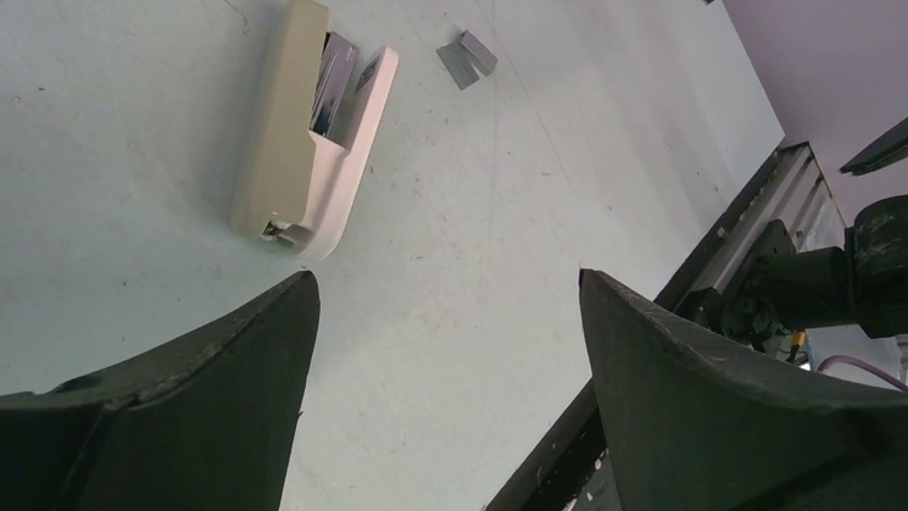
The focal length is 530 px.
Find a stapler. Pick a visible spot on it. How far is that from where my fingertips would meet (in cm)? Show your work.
Where the fingertips would meet: pixel (448, 282), depth ≈ 14.9 cm
Stapler: pixel (305, 156), depth ≈ 19.3 cm
Forward = object depth − fingertip depth = 19.3 − 14.9 = 4.4 cm
Right of the fingertips ≈ -5.3 cm
Down from the fingertips ≈ -4.1 cm
Straight-line distance = √(forward² + right² + down²) = √(4.4² + (-5.3)² + (-4.1)²) = 8.0 cm
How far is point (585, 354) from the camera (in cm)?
30.4
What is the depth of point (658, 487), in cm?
9.3
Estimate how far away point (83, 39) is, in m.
0.183
